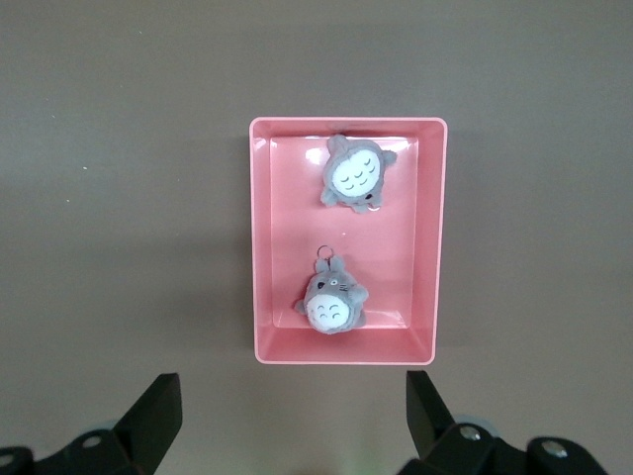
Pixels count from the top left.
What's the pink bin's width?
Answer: Around 0.245 meters, I'd say.
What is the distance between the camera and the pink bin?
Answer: Close to 0.518 meters.
